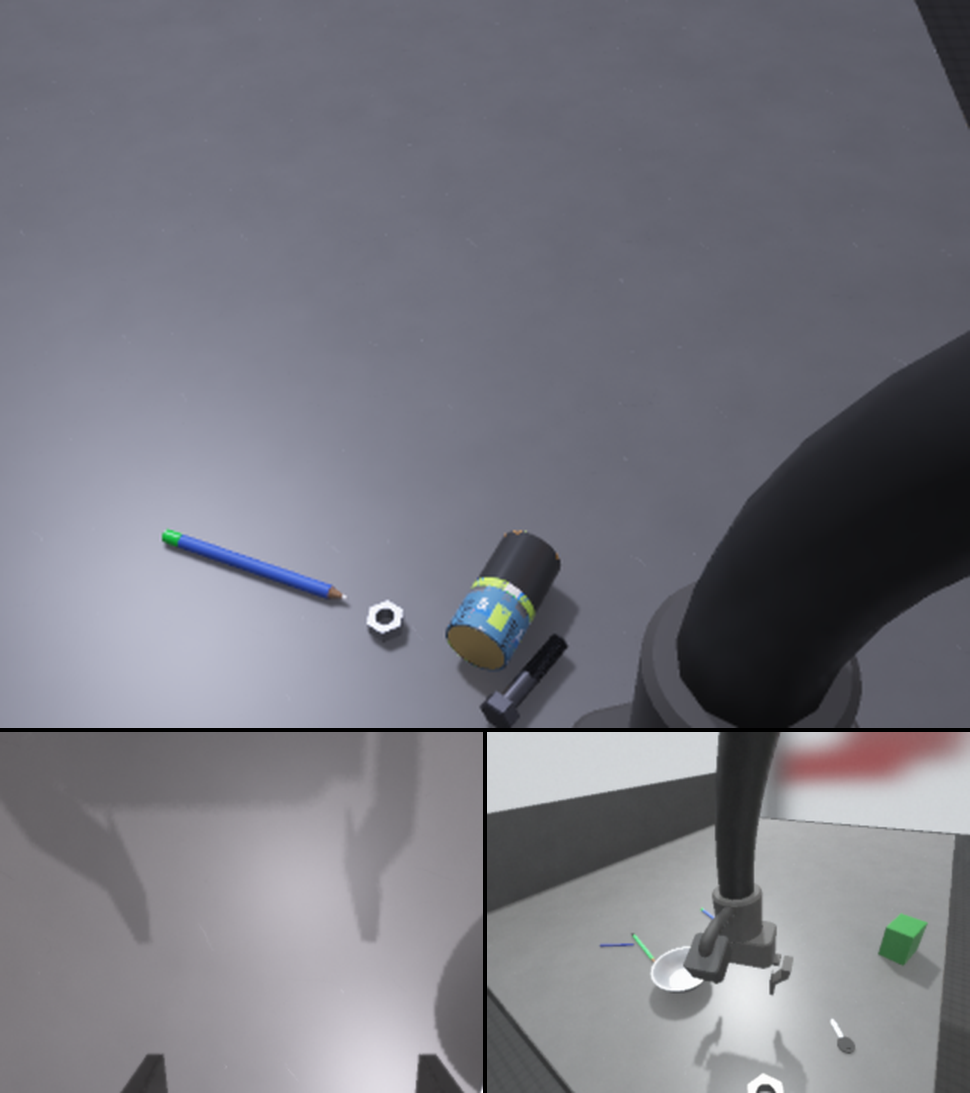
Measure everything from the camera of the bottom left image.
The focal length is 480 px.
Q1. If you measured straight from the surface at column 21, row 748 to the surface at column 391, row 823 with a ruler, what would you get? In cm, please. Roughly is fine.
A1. Best guess: 13 centimeters.

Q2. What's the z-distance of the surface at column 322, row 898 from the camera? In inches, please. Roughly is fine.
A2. The depth is 7 inches.

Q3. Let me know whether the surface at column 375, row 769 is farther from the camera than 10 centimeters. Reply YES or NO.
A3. YES

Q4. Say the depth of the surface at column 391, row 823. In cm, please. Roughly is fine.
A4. Estimated at 17 centimeters.

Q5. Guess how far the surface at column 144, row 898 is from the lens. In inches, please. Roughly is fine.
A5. It's 7 inches away.

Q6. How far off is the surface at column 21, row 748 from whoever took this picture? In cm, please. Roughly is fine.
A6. Close to 18 centimeters.

